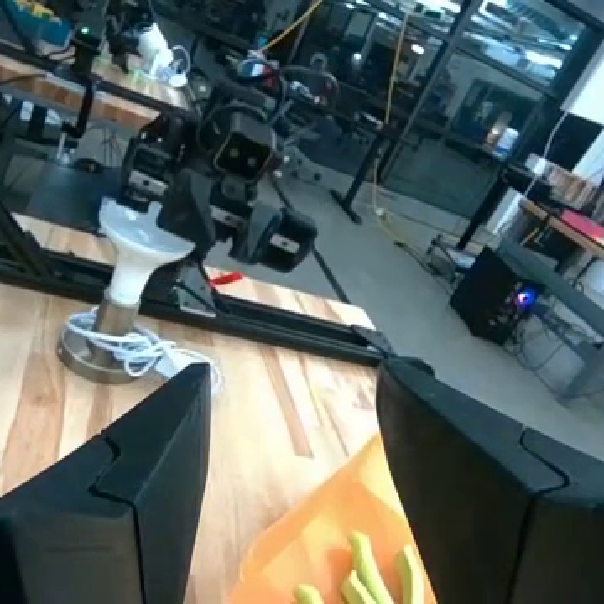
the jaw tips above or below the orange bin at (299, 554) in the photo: Above.
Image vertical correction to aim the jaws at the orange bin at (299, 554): Down.
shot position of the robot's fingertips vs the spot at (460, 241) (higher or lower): Lower.
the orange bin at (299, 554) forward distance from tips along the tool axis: 26.7 centimetres.
